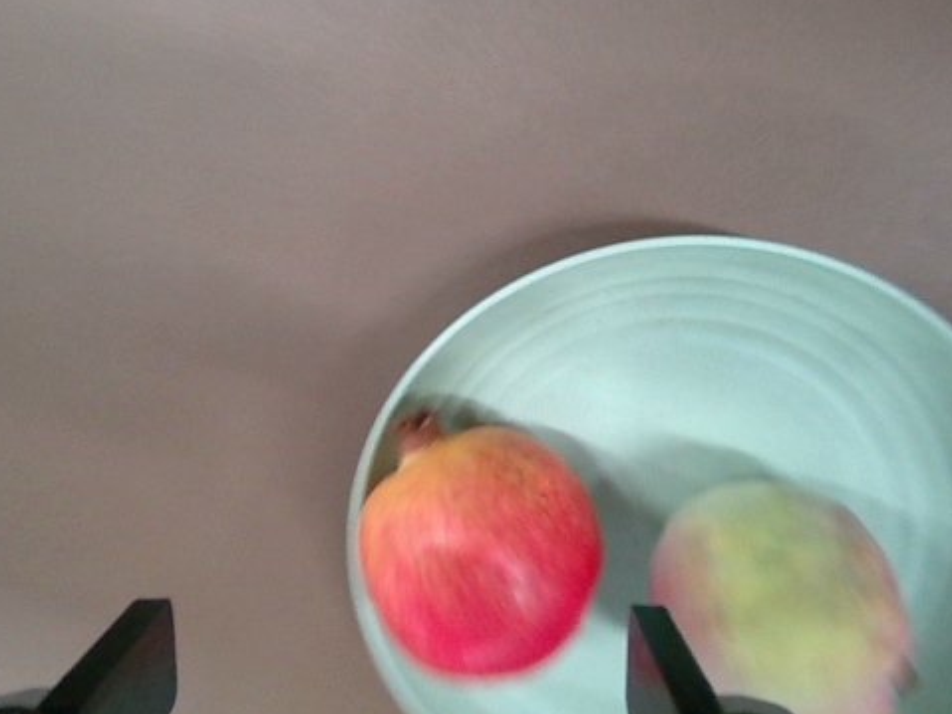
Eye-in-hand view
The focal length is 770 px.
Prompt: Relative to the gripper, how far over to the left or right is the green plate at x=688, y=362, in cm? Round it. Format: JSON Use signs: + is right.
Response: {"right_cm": 9}

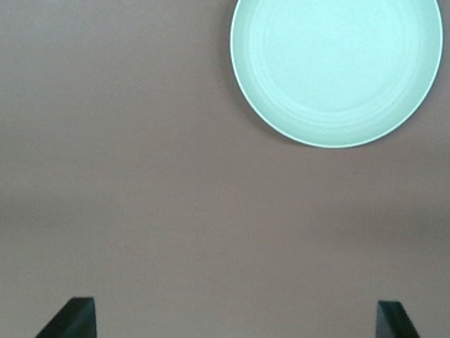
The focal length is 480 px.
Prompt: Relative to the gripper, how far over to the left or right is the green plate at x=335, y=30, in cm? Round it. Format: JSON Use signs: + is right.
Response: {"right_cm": 8}

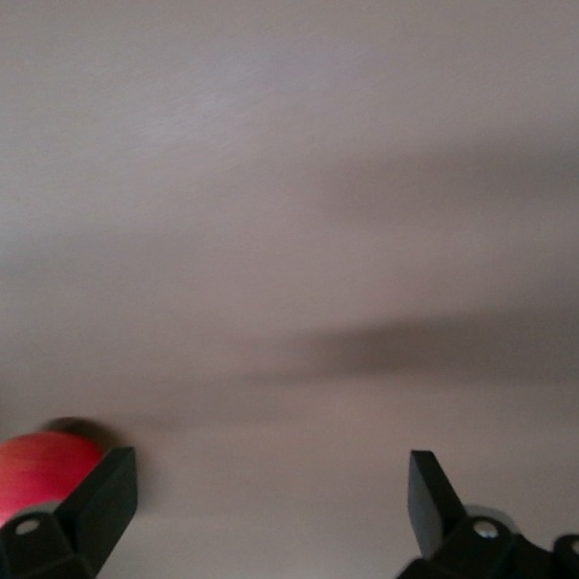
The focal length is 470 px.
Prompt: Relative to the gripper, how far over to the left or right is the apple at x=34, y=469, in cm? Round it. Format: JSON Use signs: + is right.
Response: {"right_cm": -13}

